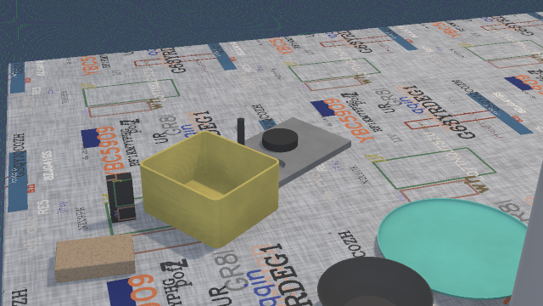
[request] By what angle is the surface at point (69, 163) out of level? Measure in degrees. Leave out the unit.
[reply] 0
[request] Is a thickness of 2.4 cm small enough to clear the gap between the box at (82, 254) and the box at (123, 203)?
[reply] Yes.
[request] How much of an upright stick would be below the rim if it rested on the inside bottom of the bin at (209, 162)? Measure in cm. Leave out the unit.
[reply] 5.5
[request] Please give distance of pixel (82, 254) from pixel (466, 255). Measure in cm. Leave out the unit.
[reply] 37.6
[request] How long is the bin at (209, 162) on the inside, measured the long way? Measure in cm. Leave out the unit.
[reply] 11.0
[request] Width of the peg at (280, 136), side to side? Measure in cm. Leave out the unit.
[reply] 4.5
